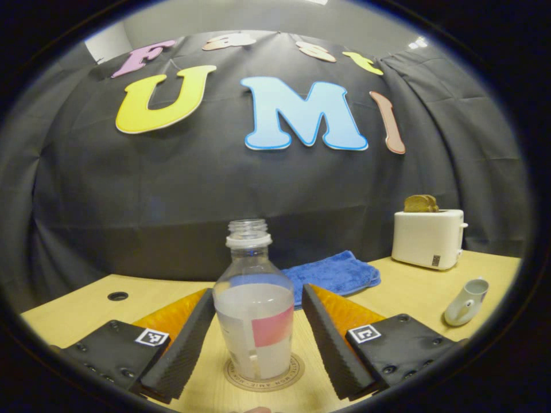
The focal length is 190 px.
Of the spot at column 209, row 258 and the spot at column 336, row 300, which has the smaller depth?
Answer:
spot at column 336, row 300
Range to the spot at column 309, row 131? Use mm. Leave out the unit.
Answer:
464
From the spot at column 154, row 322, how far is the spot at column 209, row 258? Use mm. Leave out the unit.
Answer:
383
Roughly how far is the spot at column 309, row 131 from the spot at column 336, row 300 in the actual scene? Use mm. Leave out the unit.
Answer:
473
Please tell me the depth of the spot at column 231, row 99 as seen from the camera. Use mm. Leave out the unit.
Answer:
432
